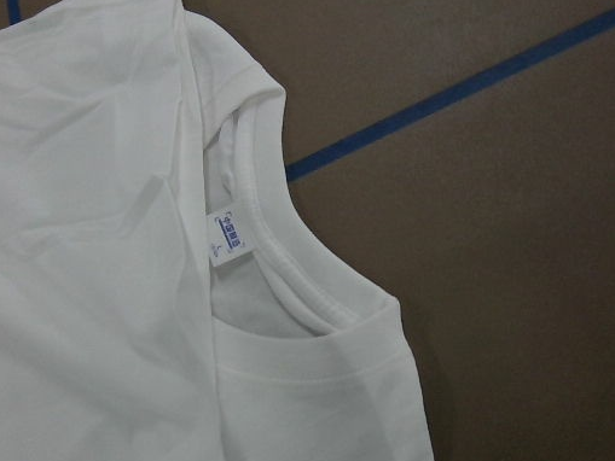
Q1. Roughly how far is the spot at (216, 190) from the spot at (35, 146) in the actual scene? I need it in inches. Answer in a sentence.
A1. A string stretched from the spot at (216, 190) to the spot at (35, 146) would measure 5.7 in.

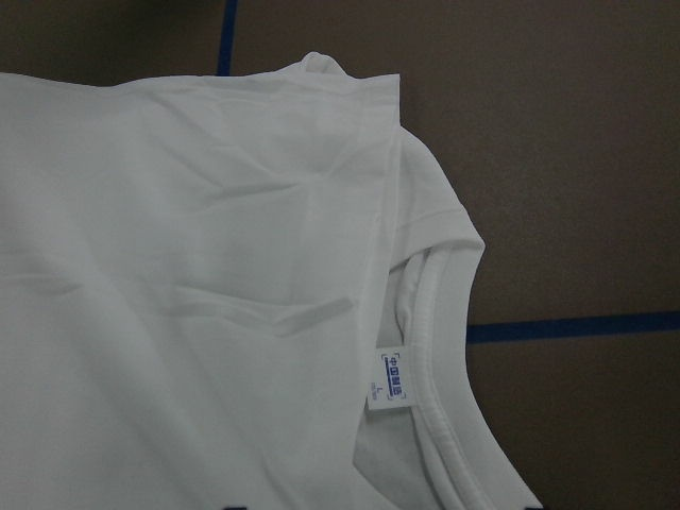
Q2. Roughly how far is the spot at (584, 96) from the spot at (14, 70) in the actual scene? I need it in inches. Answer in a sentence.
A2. A string stretched from the spot at (584, 96) to the spot at (14, 70) would measure 17.6 in.

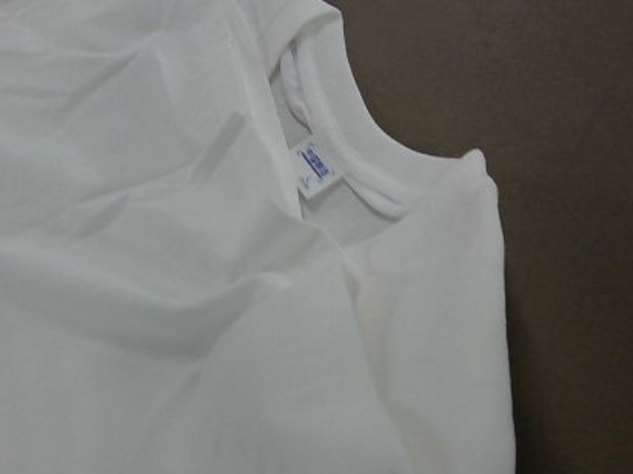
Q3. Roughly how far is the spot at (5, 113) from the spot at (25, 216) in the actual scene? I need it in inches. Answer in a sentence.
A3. A string stretched from the spot at (5, 113) to the spot at (25, 216) would measure 2.6 in.

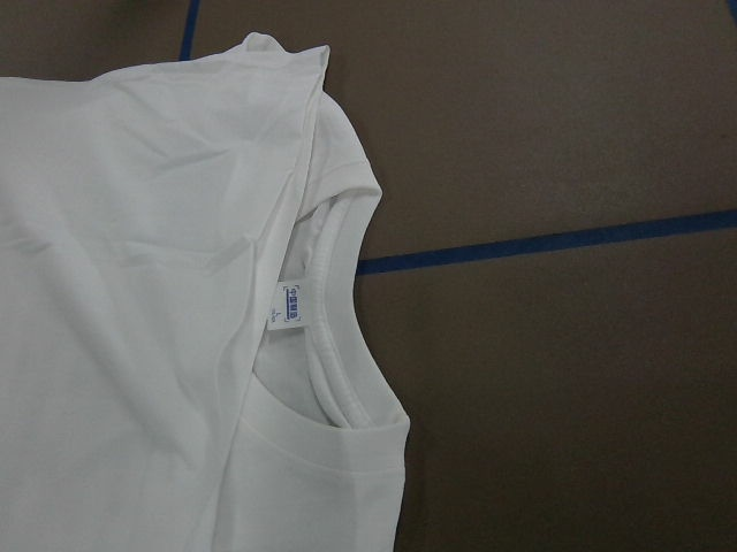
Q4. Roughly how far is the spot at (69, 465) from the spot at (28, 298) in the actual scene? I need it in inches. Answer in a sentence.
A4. A string stretched from the spot at (69, 465) to the spot at (28, 298) would measure 5.1 in.

